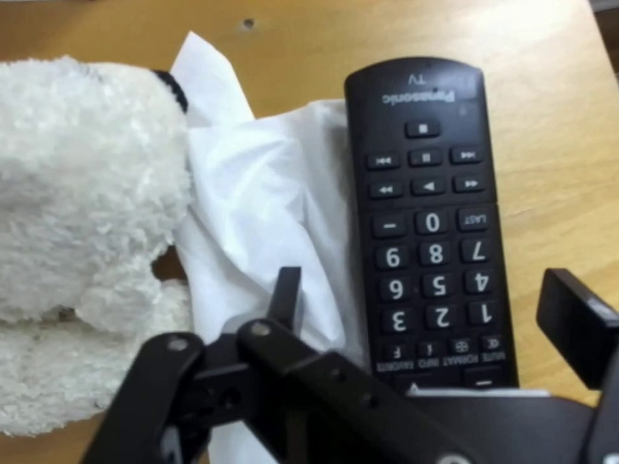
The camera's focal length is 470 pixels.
Q1. Estimate the true distance between point (187,62) and the white plush dog near (44,193). Measure in meters. Use a full sentence.
A1. Taking depth into account, point (187,62) and the white plush dog near (44,193) are 0.088 m apart.

Q2. Between the white plush dog near (44,193) and the paper towel near (262,171), what's closest to the camera? Use a full sentence.
A2. Of the white plush dog near (44,193) and the paper towel near (262,171), the one in front from the camera's view is the white plush dog.

Q3. How far into the scene is the remote near (427,212), counting from the camera in meters? Use a full sentence.
A3. The camera sees the remote near (427,212) at a depth of 0.157 m.

Q4. How long would a straight line from the paper towel near (262,171) to the remote near (427,212) be in meters? Use a full sentence.
A4. The straight-line distance between the paper towel near (262,171) and the remote near (427,212) is 0.060 m.

Q5. I'd like to know the distance between point (475,299) and point (571,125). Measure in meters. Use a full sentence.
A5. Point (571,125) lies at a distance from point (475,299) of about 0.089 m.

